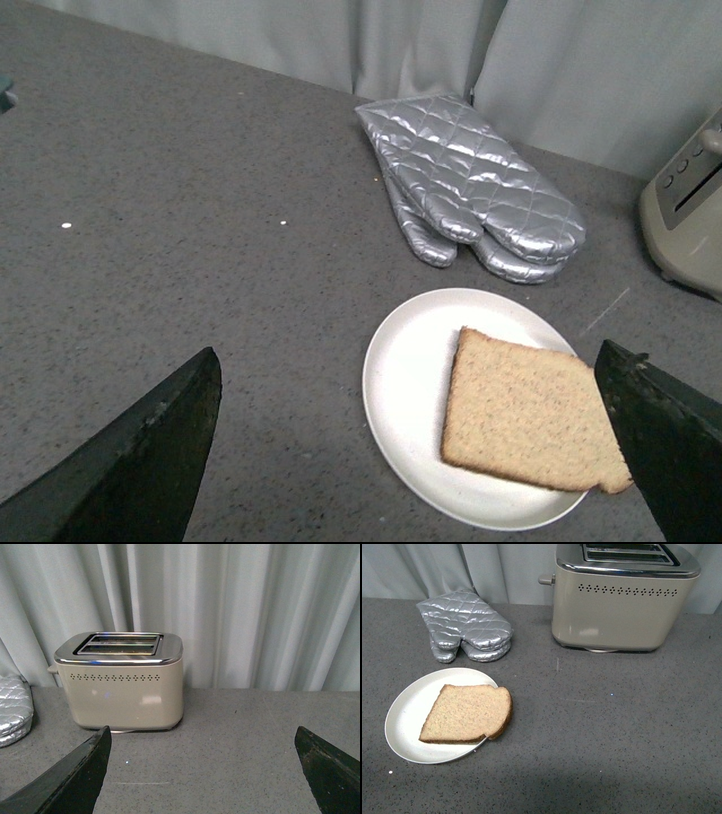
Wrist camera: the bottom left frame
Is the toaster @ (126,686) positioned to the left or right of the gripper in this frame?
Left.

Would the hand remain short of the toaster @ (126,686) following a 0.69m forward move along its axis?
Nope.

